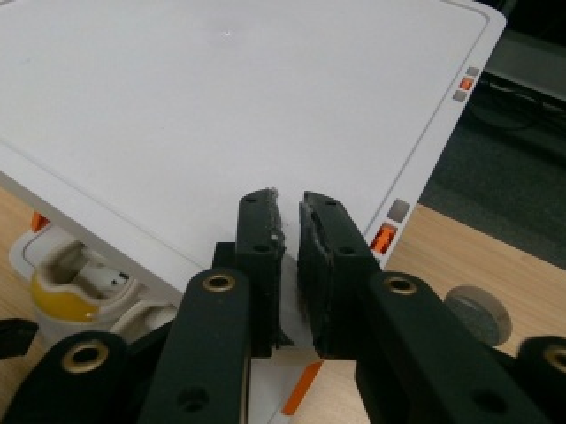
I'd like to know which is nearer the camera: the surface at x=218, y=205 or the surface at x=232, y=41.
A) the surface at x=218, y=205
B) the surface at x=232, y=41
A) the surface at x=218, y=205

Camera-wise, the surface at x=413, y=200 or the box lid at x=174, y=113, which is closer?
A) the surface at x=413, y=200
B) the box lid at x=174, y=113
A) the surface at x=413, y=200

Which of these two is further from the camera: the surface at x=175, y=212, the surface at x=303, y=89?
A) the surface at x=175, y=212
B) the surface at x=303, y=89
B) the surface at x=303, y=89

